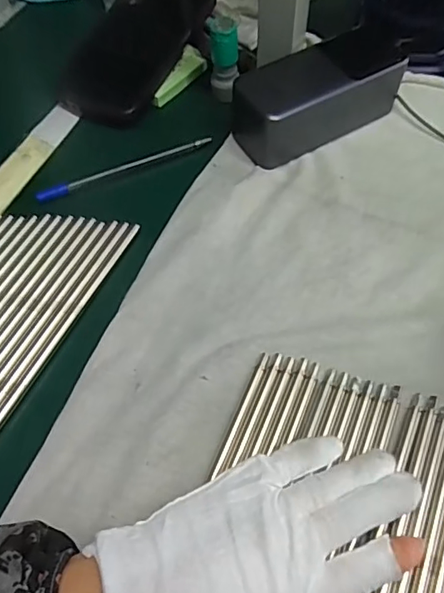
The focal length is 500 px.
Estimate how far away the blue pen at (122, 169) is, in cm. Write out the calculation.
Edges: (35, 199), (211, 139)
Actual size across the line of sight ≈ 14.4 cm
Apparent size = √((211 - 35)² + (199 - 139)²) = 186 px
Distance from the camera = focal length × actual size / apparent size = 500 × 14.4 / 186 = 38.7 cm
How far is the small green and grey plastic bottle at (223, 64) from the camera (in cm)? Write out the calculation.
Edges: (223, 16), (226, 103)
Actual size across the line of sight ≈ 7.0 cm
Apparent size = √((226 - 223)² + (103 - 16)²) = 87 px
Distance from the camera = focal length × actual size / apparent size = 500 × 7.0 / 87 = 40.2 cm
